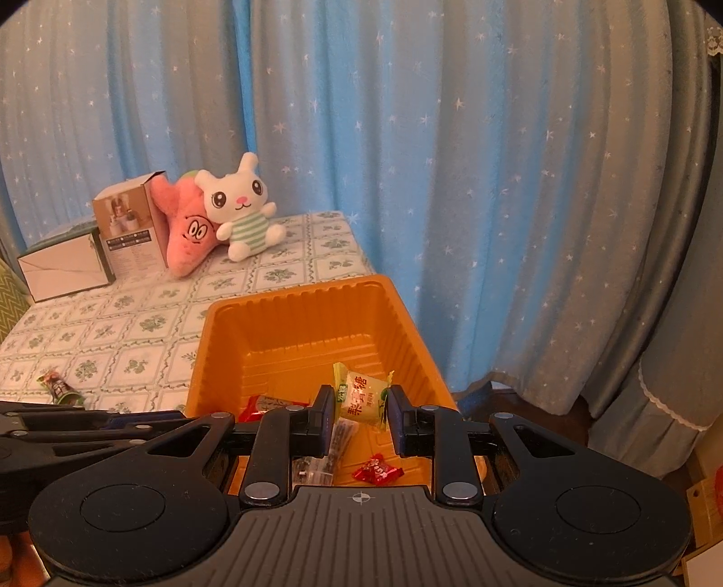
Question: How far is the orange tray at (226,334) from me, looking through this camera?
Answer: Approx. 365 millimeters.

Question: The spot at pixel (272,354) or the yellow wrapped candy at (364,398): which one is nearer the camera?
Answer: The yellow wrapped candy at (364,398).

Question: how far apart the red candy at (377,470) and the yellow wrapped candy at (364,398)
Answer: Approx. 138 millimeters.

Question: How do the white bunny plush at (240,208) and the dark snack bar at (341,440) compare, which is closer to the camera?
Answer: The dark snack bar.

